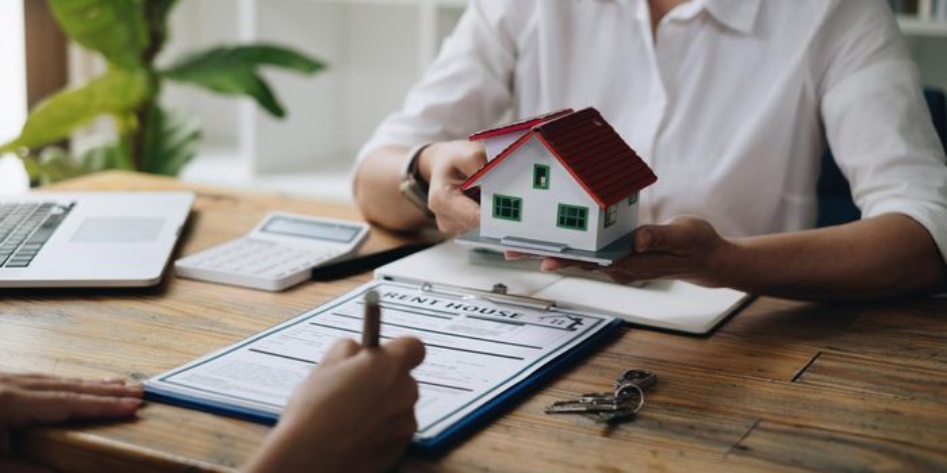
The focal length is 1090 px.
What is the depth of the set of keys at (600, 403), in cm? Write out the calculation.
Endpoints: (548, 414), (648, 371)
True span ≈ 9.0 cm
Apparent span = √((648 − 548)² + (414 − 371)²) = 109 px
Depth = focal length × true span / apparent span = 1090 × 9.0 / 109 = 90.0 cm
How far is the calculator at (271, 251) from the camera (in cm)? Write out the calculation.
Endpoints: (174, 272), (369, 228)
True span ≈ 24.5 cm
Apparent span = √((369 − 174)² + (272 − 228)²) = 200 px
Depth = focal length × true span / apparent span = 1090 × 24.5 / 200 = 133.5 cm
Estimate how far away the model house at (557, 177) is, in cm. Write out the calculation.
Endpoints: (464, 182), (656, 180)
True span ≈ 19.0 cm
Apparent span = √((656 − 464)² + (182 − 180)²) = 192 px
Depth = focal length × true span / apparent span = 1090 × 19.0 / 192 = 107.9 cm
